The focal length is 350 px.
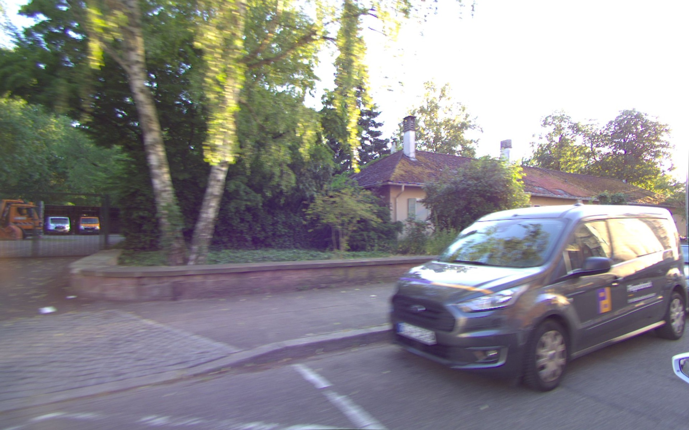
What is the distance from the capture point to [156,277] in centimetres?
603

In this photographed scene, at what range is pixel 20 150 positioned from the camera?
22963 millimetres

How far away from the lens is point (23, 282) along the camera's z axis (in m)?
7.02

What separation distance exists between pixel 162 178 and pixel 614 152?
1904 inches

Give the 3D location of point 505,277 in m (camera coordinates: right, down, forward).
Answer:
(1.47, 0.53, 3.28)

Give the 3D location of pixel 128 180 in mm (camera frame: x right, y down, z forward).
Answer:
(-7397, -1212, 11946)

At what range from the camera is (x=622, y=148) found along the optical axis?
38.8 metres

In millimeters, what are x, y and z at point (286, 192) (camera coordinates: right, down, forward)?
(-2464, -975, 14244)

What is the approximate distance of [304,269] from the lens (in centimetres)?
732

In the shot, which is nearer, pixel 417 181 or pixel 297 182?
pixel 297 182

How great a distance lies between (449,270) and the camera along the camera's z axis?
388cm

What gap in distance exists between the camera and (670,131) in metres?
38.3

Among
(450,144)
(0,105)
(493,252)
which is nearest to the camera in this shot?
(493,252)

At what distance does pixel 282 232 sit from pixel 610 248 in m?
12.0

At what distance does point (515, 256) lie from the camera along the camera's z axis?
5289 mm

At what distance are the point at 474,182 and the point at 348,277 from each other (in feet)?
25.9

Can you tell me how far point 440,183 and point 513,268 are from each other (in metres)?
13.0

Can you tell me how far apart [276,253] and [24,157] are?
23.5m

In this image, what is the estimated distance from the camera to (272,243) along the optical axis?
47.5 feet

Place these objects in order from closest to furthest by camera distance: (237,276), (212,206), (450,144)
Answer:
(237,276) < (212,206) < (450,144)

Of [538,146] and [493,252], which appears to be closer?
[493,252]

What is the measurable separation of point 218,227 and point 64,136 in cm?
2983
